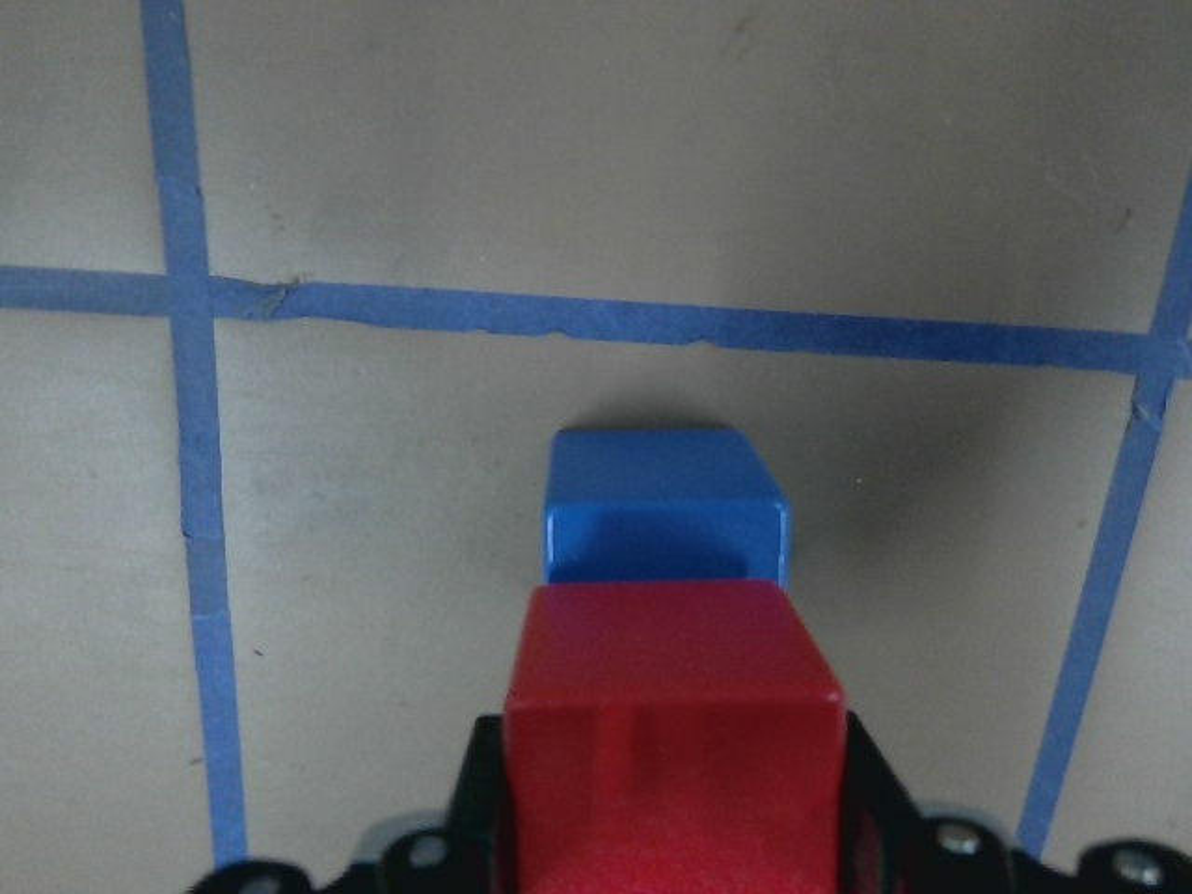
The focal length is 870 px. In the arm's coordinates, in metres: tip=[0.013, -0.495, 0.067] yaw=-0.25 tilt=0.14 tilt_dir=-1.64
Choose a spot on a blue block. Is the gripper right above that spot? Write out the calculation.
Blue block: at (680, 503)
Where the gripper would land: (663, 758)
Offset right in the picture ≈ 0.006 m
Offset up in the picture ≈ 0.042 m
Picture right, in the arm's axes = (cos(yaw), sin(yaw)) = (cos(-0.25), sin(-0.25)) = (0.969, -0.247)
Picture up, in the arm's axes = (-sin(yaw), cos(yaw)) = (0.247, 0.969)
Move = offset right × picture right + offset up × picture up = 0.006 × (0.969, -0.247) + 0.042 × (0.247, 0.969) = (0.016, 0.039) m
New position = tip + move = (0.013, -0.495) + (0.016, 0.039) = (0.029, -0.456) m
Distance to move = √(0.016² + 0.039²) = 0.042 m
Lined up (within 0.02 m)? 0.042 ≥ 0.02, so no
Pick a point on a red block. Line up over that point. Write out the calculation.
Red block: at (677, 708)
Where the gripper would land: (663, 758)
Offset right in the picture ≈ 0.000 m
Offset up in the picture ≈ 0.026 m
Picture right, in the arm's axes = (cos(yaw), sin(yaw)) = (cos(-0.25), sin(-0.25)) = (0.969, -0.247)
Picture up, in the arm's axes = (-sin(yaw), cos(yaw)) = (0.247, 0.969)
Move = offset right × picture right + offset up × picture up = 0.000 × (0.969, -0.247) + 0.026 × (0.247, 0.969) = (0.006, 0.025) m
New position = tip + move = (0.013, -0.495) + (0.006, 0.025) = (0.019, -0.470) m
Distance to move = √(0.006² + 0.025²) = 0.026 m
Lined up to begin with (within 0.02 m)? 0.026 ≥ 0.02, so no
